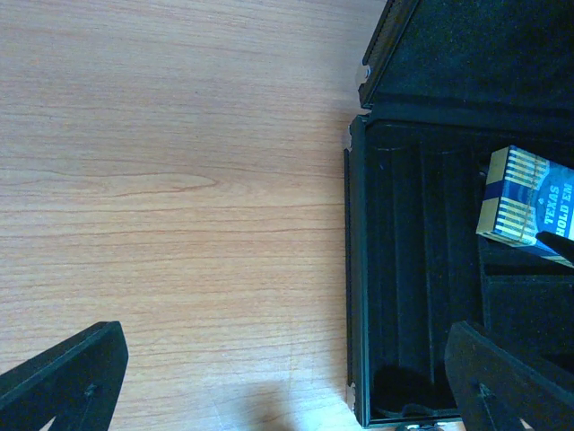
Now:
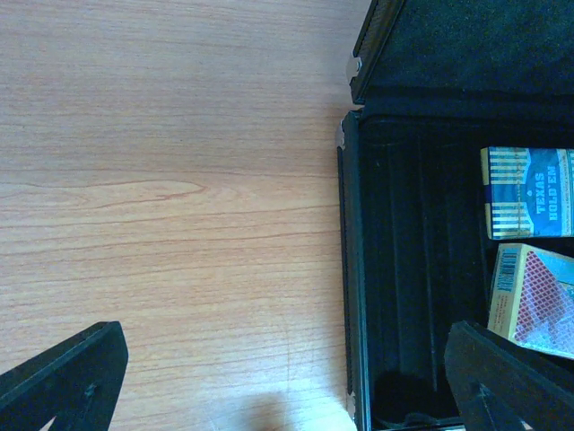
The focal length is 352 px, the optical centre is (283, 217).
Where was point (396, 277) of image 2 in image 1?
[397, 275]
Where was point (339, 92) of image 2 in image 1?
[347, 98]
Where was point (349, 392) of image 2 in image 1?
[349, 384]
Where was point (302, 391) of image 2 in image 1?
[304, 381]
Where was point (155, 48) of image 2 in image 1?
[176, 51]
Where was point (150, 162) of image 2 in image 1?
[167, 155]
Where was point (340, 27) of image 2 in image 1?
[350, 38]
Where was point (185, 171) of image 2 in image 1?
[199, 166]
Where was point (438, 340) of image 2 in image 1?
[435, 336]
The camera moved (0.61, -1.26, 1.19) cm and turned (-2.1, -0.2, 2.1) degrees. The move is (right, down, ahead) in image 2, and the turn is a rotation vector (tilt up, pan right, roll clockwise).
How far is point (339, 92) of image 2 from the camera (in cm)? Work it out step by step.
In image 1: (347, 98)
Lens distortion: small
Without the rotation = (347, 98) rotated by (2.1, 0.2, -2.1) degrees = (344, 81)
Disparity in y = 81 - 92 = -11 px
Pixels from centre = 81 - 217 = -136 px
Depth = (focal length × move down - pixels from centre × move ahead) / disparity = (352 × (-1.26) - (-136) × 1.19) / (-11) = (-443.52 - (-161.84)) / (-11) = -281.68 / (-11) = 25.6 cm
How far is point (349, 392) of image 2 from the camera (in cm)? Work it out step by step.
In image 1: (349, 384)
Lens distortion: small
Without the rotation = (349, 384) rotated by (2.1, 0.2, -2.1) degrees = (355, 366)
Disparity in y = 366 - 392 = -26 px
Pixels from centre = 366 - 217 = 149 px
Depth = (focal length × move down - pixels from centre × move ahead) / disparity = (352 × (-1.26) - 149 × 1.19) / (-26) = (-443.52 - 177.31) / (-26) = -620.83 / (-26) = 23.9 cm
